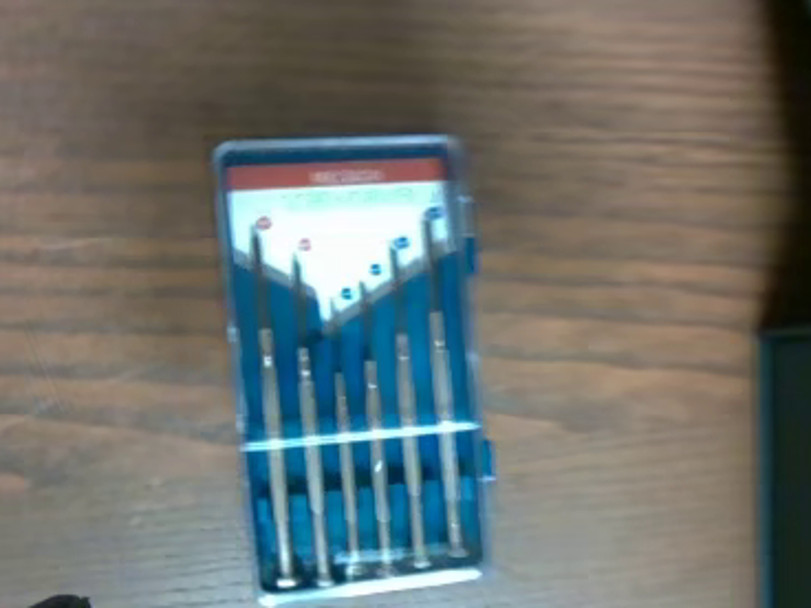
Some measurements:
- What is the length of the blue screwdriver-set case at its widest or tallest, whichever is longer?
- I make the blue screwdriver-set case about 13.6 cm.
- For a 4 cm opening, is the blue screwdriver-set case narrow enough? True or false?
- False.
- depth of the blue screwdriver-set case
- It's roughly 21.5 cm from the lens.
